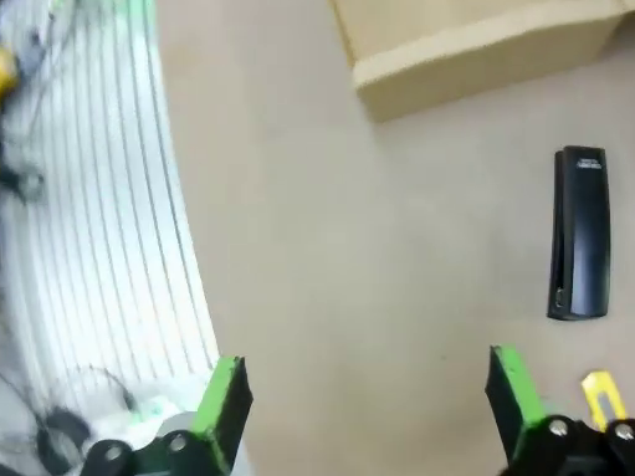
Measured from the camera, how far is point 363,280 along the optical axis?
1.085 ft

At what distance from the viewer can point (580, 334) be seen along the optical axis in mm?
280

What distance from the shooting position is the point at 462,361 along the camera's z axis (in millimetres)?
306

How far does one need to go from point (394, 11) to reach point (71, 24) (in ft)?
1.909

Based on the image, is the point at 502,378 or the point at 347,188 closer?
the point at 502,378

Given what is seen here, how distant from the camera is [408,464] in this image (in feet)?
1.032

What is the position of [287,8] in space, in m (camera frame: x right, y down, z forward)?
(-0.029, -0.204, 0.364)

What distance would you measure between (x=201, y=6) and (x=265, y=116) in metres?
0.148

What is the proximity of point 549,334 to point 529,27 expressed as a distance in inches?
8.23

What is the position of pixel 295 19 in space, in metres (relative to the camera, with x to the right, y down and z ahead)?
(-0.022, -0.190, 0.361)

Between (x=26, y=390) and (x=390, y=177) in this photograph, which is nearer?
(x=390, y=177)

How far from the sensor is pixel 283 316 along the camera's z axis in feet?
1.142

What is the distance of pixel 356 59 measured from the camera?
34.0 centimetres

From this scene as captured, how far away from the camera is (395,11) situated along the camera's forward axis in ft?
1.094

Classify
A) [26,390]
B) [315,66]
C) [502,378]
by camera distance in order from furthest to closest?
[26,390], [315,66], [502,378]

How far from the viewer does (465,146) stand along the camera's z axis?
1.023 feet

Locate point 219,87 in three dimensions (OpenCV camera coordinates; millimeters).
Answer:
(-88, -133, 378)

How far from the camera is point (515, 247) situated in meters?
0.298

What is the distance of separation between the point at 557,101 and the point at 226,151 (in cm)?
26.9

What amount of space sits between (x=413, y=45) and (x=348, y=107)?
0.104 meters

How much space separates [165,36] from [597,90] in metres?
0.394

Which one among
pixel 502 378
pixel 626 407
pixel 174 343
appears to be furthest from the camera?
pixel 174 343

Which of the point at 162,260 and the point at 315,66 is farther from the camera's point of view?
the point at 162,260
